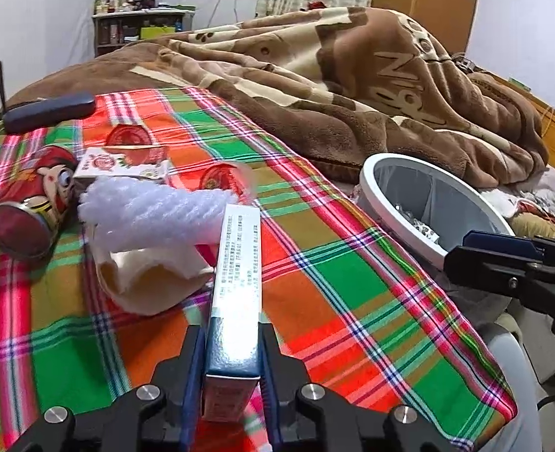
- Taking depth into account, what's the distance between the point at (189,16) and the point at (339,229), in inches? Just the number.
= 97
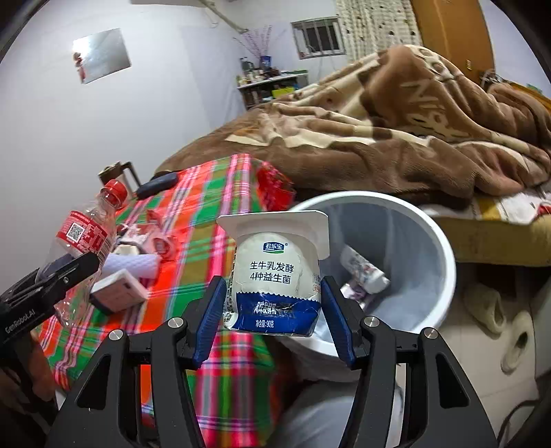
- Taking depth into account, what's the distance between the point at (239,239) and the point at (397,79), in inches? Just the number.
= 33
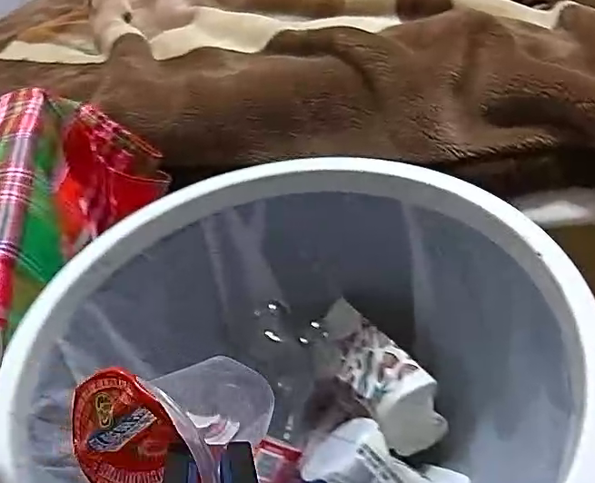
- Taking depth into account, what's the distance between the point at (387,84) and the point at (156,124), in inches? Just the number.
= 8
